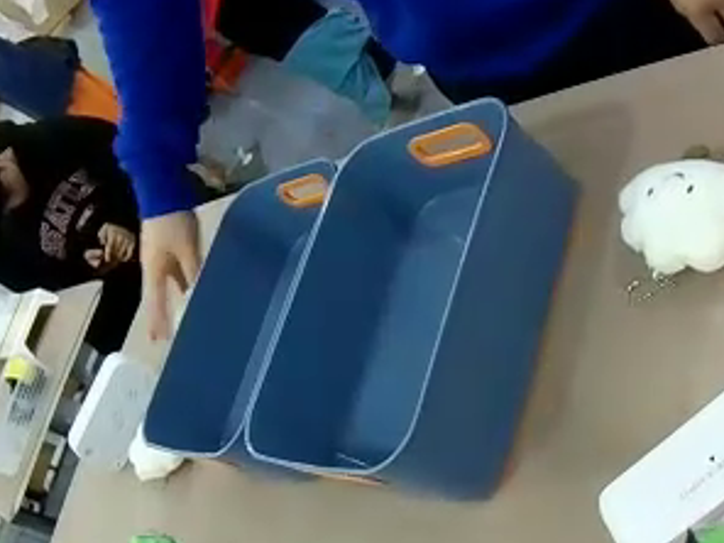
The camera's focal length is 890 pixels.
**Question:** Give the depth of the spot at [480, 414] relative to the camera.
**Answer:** 551 millimeters

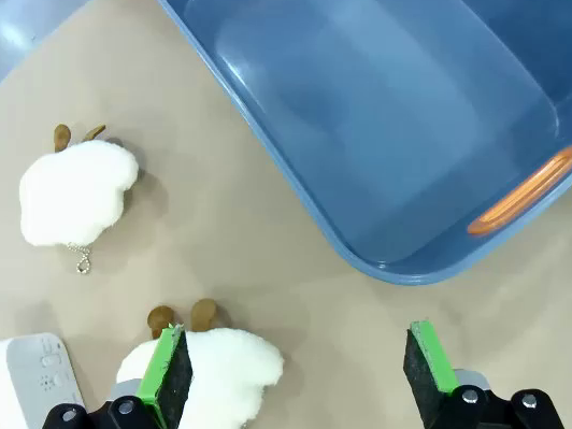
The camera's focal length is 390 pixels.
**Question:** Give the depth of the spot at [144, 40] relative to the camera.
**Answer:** 288 millimeters

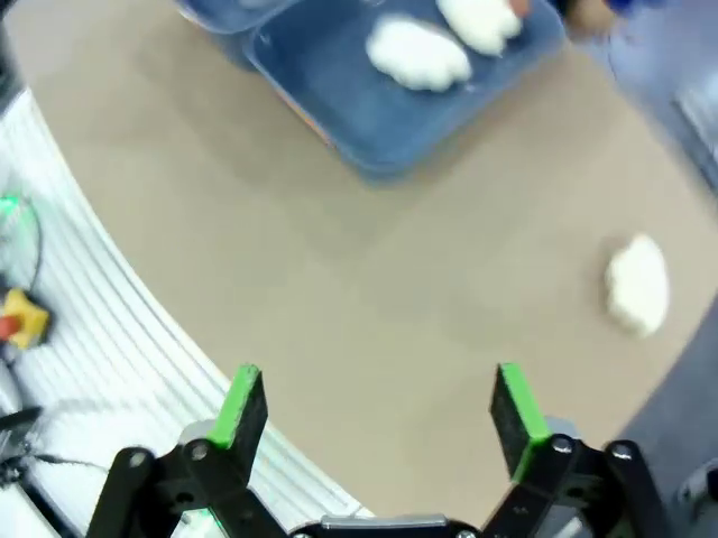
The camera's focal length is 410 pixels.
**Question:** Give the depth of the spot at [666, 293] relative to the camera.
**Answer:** 398 millimeters

